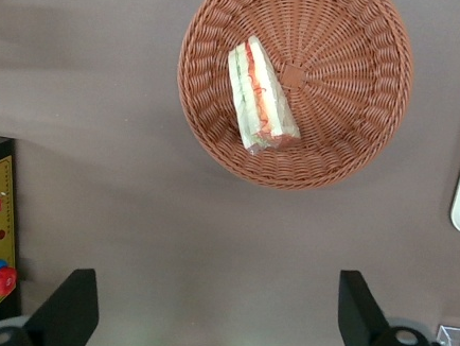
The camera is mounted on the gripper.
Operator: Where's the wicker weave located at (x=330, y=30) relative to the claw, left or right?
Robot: right
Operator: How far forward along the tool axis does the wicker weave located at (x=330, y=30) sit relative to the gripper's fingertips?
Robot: 0.397 m
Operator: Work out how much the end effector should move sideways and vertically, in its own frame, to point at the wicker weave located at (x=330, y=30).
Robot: right by 0.116 m; up by 0.137 m
